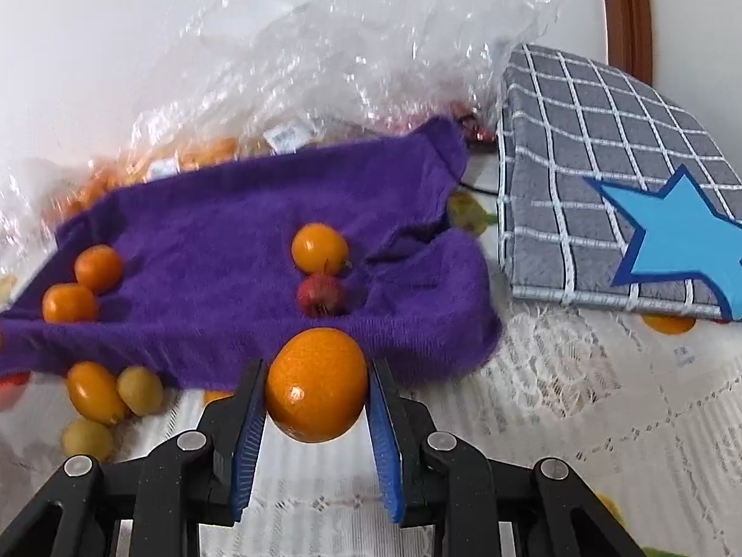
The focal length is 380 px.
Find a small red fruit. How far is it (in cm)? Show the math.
Pixel: (321, 294)
Edge pixels: (296, 295), (343, 295)
Apparent size = 343 - 296 = 47 px
Actual size ≈ 2.4 cm
Distance from the camera = focal length × actual size / apparent size = 380 × 2.4 / 47 = 19.4 cm
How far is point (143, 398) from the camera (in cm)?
17.5
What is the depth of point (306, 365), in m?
0.103
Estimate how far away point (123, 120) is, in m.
0.477
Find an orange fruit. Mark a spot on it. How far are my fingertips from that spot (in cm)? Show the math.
Where the fingertips would meet: at (319, 377), depth ≈ 12.9 cm
Orange fruit: at (317, 377), depth ≈ 10.0 cm
Forward = object depth - fingertip depth = 10.0 - 12.9 = -2.9 cm
Right of the fingertips ≈ -0.1 cm
Down from the fingertips ≈ -0.8 cm
Distance = √(forward² + right² + down²) = √((-2.9)² + (-0.1)² + (-0.8)²) = 3.0 cm
